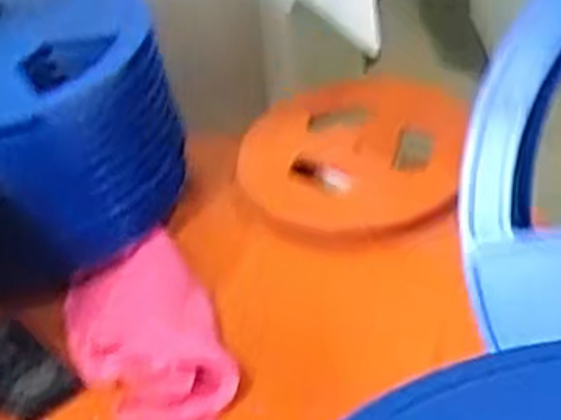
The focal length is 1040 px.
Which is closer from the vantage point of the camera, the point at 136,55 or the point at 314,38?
the point at 136,55

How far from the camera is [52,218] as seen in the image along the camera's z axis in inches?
41.57

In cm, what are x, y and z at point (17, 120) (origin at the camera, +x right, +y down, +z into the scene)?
(-24.5, -8.4, 98.4)

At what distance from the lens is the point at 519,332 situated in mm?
524

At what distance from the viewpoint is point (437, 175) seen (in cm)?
111.1

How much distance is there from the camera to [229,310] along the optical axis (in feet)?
3.330

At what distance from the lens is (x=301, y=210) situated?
1.092 metres

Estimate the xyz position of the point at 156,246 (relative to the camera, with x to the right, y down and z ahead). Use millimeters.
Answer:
(-127, 37, 1077)

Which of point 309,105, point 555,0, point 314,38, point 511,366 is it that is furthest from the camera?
point 314,38

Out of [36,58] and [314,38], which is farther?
[314,38]

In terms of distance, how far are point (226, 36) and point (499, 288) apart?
106.2cm

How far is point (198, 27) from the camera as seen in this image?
1.537 metres

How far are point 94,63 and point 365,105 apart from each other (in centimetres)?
31.4

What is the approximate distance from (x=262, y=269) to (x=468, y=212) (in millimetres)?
510

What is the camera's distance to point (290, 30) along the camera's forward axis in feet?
4.727

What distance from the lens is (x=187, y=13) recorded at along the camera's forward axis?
1.523 metres

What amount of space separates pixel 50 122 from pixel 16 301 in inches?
8.03

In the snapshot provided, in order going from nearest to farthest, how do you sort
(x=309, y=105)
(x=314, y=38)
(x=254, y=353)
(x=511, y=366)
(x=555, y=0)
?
(x=511, y=366) < (x=555, y=0) < (x=254, y=353) < (x=309, y=105) < (x=314, y=38)

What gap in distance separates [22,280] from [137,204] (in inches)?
5.58

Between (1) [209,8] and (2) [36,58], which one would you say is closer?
(2) [36,58]

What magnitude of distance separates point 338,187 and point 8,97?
0.348 m

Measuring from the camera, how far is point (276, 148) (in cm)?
113.2

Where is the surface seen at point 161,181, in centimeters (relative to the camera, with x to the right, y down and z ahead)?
(-12.8, -3.1, 112.5)
